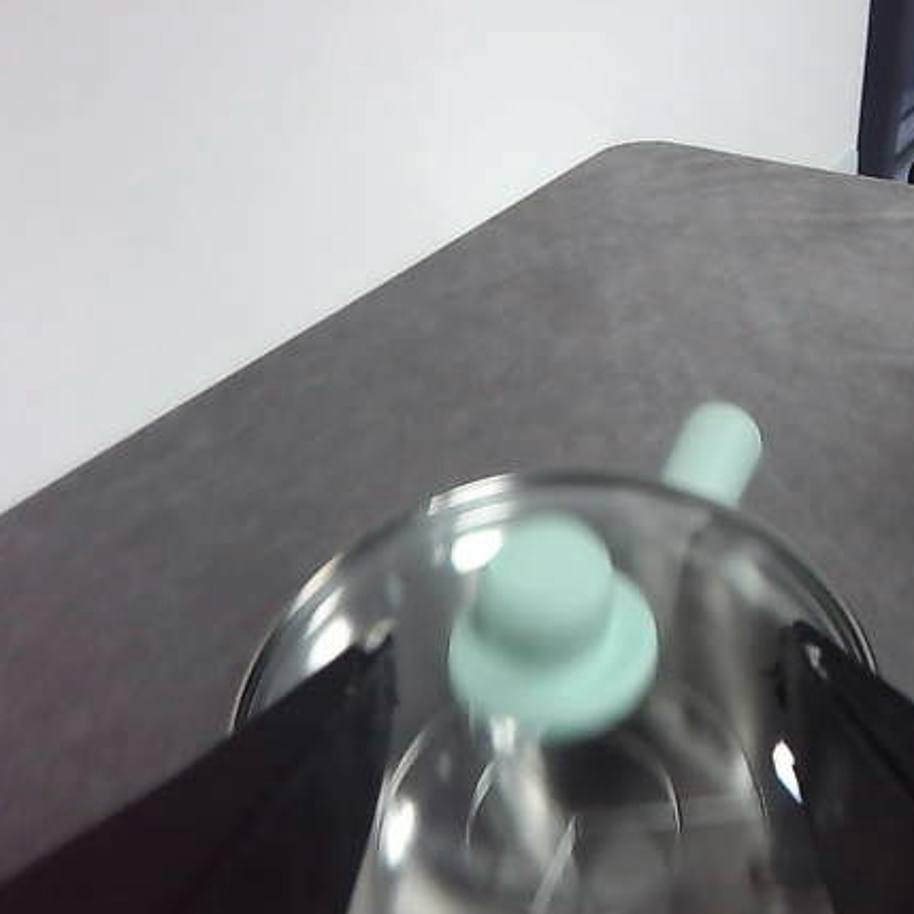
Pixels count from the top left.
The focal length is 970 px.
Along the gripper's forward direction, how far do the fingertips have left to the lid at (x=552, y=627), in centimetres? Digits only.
8.2
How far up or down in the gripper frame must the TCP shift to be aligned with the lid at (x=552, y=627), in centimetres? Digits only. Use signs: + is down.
4.8
